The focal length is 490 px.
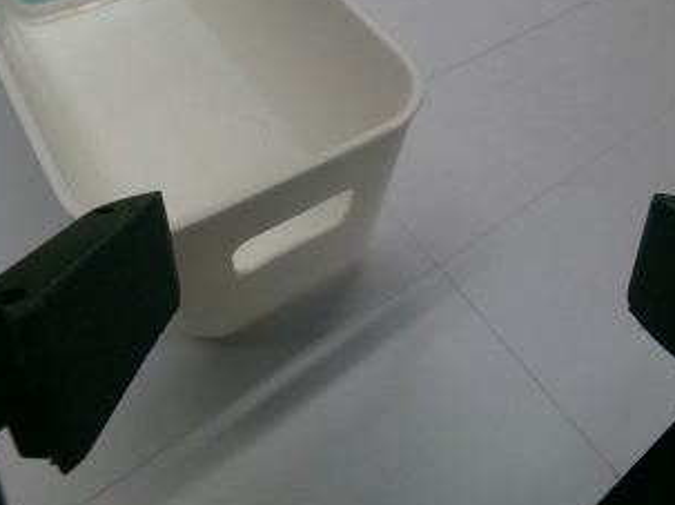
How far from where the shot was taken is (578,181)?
240 millimetres

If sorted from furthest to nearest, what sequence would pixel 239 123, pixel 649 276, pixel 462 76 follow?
pixel 462 76 → pixel 239 123 → pixel 649 276

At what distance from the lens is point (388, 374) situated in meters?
0.191

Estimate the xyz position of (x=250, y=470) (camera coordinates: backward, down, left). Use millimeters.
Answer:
(-173, 77, 30)

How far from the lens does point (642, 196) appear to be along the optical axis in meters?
0.237

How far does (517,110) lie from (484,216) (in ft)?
0.252

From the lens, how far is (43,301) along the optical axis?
62 millimetres

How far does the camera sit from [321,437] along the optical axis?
0.179 meters

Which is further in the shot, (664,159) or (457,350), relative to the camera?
(664,159)

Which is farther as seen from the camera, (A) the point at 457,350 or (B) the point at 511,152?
(B) the point at 511,152

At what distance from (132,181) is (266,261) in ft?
0.355

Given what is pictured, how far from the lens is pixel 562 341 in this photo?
0.200 meters

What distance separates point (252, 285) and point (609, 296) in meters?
0.158

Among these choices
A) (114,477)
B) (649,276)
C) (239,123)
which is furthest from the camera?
(239,123)

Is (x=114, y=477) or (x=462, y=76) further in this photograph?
(x=462, y=76)

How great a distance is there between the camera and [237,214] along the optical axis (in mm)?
118

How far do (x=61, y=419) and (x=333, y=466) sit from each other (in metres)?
0.127

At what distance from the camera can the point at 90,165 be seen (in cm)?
22.9

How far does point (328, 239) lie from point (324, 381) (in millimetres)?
58

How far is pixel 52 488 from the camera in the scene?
0.169 metres

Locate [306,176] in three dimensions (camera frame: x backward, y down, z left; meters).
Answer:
(-0.122, -0.019, 0.008)

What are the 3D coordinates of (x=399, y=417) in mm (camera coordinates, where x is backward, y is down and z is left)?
(-183, 63, -24)

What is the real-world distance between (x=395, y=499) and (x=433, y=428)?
0.029 m
